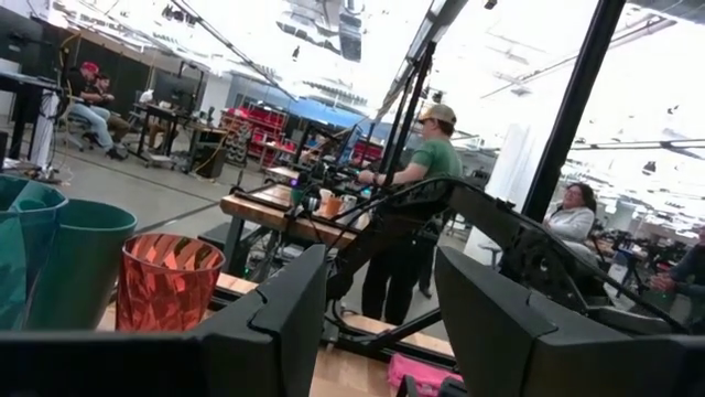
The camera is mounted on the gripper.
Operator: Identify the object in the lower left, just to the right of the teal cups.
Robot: It is a translucent red-orange cup with a faceted pattern.
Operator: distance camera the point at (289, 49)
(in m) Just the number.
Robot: 5.27
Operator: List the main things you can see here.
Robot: Cups, gripper jaws, workbenches, robot arms, people, pink cloth-like item
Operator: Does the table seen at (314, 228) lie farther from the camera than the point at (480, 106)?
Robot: No
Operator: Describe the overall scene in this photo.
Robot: This is a large, bright indoor workspace with wooden-topped workbenches, robotic equipment and black frames. Several people are standing or sitting around the room, and some cups are on the bench in the foreground. The dark jaws of a gripper take up the bottom of the view.
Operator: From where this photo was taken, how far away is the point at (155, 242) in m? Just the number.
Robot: 0.36
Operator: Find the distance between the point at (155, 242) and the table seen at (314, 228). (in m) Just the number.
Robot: 1.41
